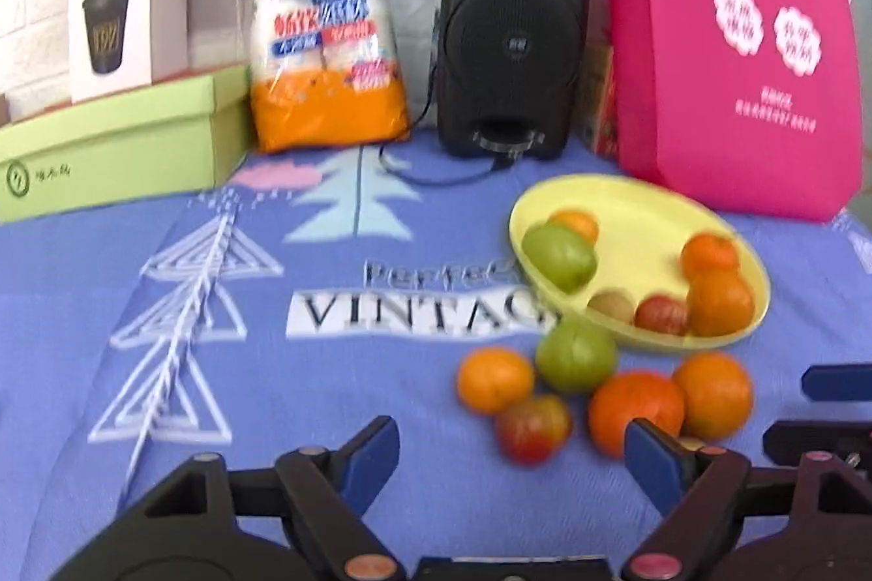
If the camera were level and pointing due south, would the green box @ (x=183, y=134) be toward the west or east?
East.
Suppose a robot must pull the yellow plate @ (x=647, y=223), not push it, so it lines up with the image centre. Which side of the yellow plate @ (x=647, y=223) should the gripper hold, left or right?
Left.
